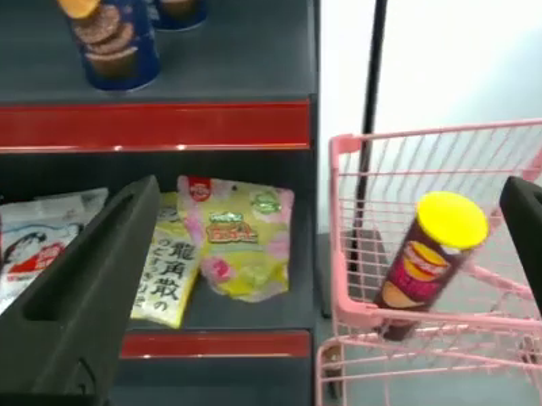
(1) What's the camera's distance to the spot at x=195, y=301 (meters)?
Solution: 0.719 m
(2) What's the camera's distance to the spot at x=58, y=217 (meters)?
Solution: 0.796 m
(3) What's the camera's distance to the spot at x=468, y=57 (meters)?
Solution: 2.309 m
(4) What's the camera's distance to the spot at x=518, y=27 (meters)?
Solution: 2.480 m
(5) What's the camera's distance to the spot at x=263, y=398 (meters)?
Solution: 0.997 m
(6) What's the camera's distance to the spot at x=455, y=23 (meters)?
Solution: 2.517 m
